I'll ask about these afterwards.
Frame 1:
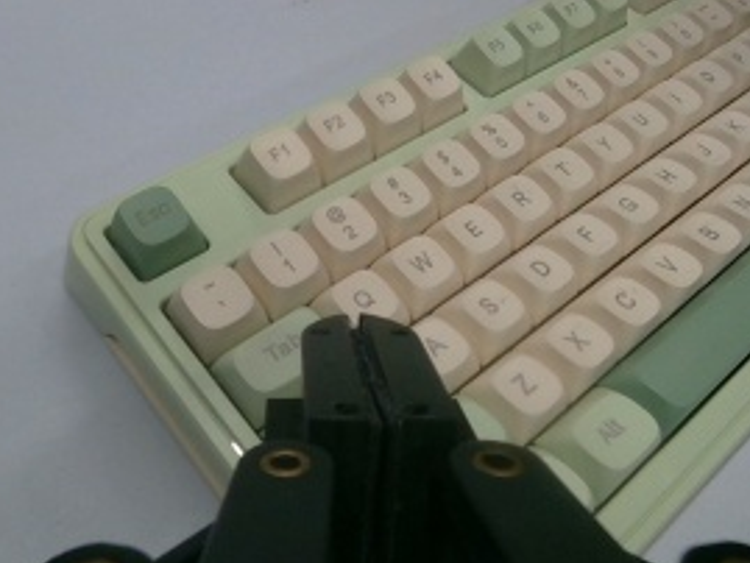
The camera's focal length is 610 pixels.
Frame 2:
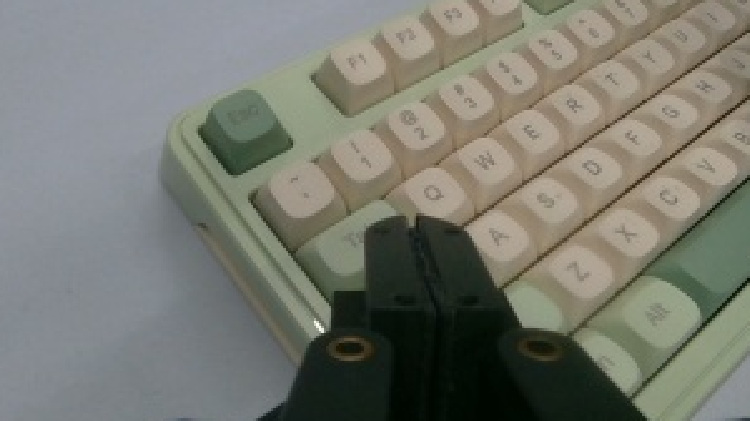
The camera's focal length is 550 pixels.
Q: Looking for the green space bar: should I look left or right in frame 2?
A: right
